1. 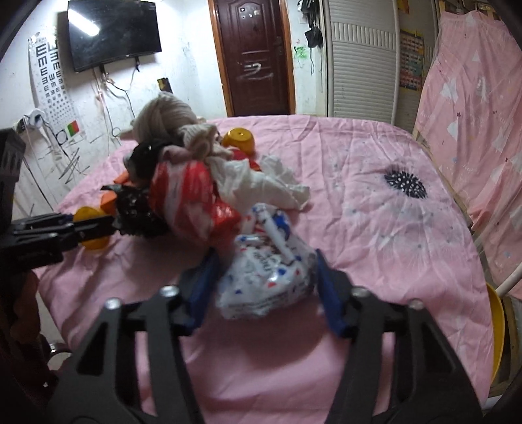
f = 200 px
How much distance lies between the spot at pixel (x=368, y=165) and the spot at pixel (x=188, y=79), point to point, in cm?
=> Roughly 240.3 cm
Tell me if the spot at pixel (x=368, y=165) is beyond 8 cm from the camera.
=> Yes
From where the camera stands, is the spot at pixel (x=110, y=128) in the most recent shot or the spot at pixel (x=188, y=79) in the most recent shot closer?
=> The spot at pixel (x=110, y=128) in the most recent shot
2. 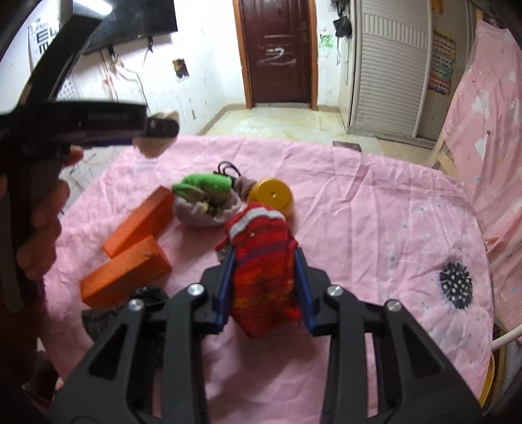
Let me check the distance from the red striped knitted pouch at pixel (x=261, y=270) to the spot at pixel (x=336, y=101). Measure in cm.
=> Roughly 255.3 cm
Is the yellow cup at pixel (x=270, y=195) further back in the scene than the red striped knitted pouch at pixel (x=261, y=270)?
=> Yes
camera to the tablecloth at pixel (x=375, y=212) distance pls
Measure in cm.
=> Roughly 17.0 cm
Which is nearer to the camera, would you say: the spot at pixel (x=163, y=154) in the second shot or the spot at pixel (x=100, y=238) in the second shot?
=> The spot at pixel (x=100, y=238) in the second shot
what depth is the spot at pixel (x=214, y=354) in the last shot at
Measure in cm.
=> Roughly 10.2 cm
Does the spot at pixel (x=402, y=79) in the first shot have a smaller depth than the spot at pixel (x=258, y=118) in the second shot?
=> Yes
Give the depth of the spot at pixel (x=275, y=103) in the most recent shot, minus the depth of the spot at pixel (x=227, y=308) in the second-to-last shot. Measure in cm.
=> 226.4 cm
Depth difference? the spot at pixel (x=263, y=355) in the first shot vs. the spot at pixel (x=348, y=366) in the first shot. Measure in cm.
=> Roughly 4.0 cm
